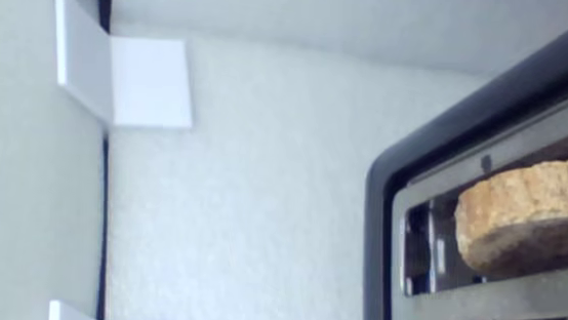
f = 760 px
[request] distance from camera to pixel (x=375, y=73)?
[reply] 22.1 in.
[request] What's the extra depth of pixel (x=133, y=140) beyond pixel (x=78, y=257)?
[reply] 2.6 in.
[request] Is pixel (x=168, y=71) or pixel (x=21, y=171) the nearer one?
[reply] Pixel (x=21, y=171).
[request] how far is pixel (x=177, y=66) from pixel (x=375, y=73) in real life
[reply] 5.7 in.
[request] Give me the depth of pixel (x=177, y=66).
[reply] 20.3 in.
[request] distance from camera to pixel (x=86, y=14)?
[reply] 19.2 in.
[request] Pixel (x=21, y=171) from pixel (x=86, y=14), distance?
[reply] 5.1 in.
